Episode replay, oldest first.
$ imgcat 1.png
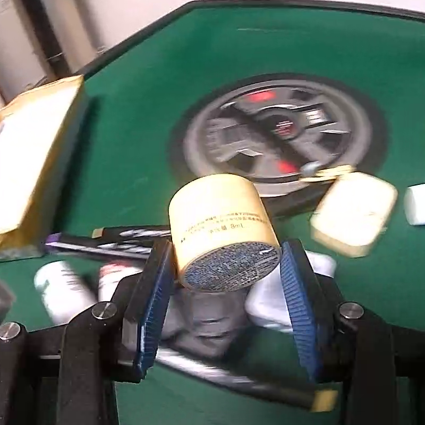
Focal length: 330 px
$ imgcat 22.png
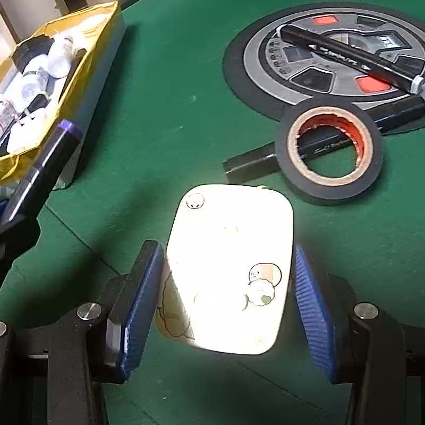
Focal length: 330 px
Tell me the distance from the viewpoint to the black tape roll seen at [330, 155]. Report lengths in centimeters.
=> 19.2
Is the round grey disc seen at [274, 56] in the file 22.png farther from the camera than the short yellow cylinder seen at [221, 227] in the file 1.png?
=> yep
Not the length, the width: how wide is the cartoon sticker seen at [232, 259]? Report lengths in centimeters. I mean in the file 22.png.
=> 4.3
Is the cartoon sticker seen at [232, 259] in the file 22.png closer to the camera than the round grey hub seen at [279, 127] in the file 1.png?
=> yep
